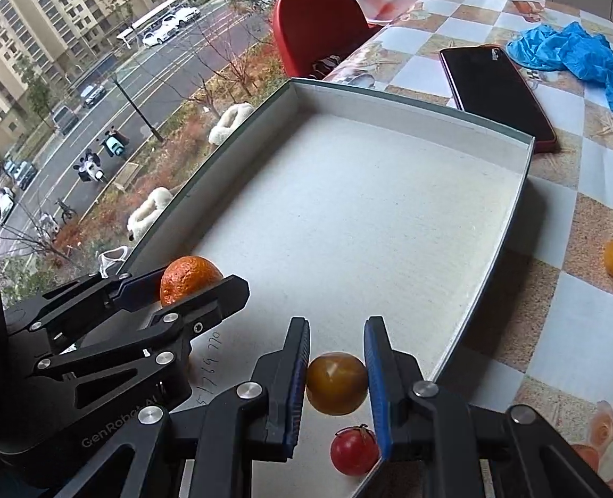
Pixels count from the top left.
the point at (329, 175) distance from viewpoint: 23.7 cm
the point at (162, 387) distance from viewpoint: 9.7 cm
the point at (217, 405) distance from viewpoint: 7.4 cm
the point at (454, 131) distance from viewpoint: 20.2 cm
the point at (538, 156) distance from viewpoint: 19.1 cm
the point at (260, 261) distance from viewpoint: 21.7 cm
